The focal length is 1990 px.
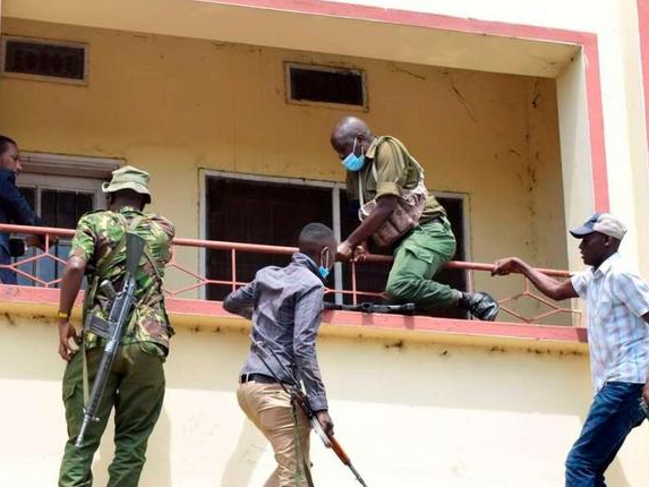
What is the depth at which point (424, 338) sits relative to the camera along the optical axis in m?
11.0

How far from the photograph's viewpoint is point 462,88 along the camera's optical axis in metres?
13.4

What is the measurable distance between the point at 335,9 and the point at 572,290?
2120mm

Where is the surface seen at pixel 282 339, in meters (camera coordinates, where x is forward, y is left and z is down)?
(9.98, 0.21, 0.48)

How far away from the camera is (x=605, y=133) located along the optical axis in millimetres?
11768

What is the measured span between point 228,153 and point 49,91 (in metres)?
1.19

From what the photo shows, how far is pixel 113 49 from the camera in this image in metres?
12.7

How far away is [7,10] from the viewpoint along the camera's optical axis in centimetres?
1126

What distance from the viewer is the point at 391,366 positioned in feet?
36.0

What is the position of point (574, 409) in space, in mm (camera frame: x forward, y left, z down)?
(11216, -1414, 938)

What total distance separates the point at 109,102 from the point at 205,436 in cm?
292

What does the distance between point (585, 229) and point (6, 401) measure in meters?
3.21

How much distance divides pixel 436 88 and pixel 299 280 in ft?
11.9

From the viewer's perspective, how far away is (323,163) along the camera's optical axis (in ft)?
42.2

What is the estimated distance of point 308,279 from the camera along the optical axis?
10.0m

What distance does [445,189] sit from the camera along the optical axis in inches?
516

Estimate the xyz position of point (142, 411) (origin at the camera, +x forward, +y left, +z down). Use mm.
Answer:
(9966, 913, 842)

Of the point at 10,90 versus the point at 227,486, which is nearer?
the point at 227,486

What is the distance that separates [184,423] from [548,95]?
4.16 metres

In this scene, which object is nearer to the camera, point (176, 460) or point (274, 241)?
point (176, 460)

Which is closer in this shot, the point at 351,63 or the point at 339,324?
the point at 339,324
